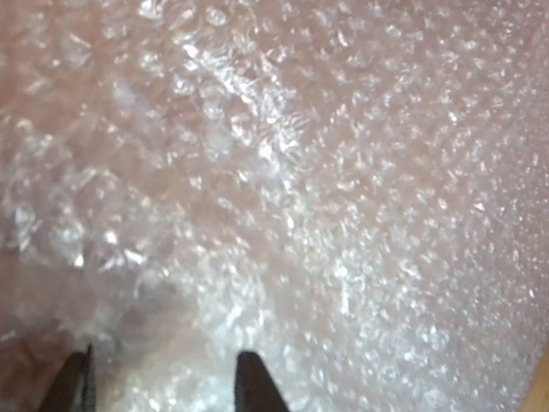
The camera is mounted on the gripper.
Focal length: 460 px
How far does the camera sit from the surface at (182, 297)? around 11.5 centimetres
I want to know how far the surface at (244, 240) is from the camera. around 12.8 centimetres
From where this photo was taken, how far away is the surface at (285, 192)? around 13.7 centimetres
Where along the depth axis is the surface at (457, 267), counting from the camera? around 22.1 centimetres
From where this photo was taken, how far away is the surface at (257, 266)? around 13.3 centimetres
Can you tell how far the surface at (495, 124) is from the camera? around 23.2 centimetres
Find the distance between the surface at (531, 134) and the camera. around 26.6 centimetres
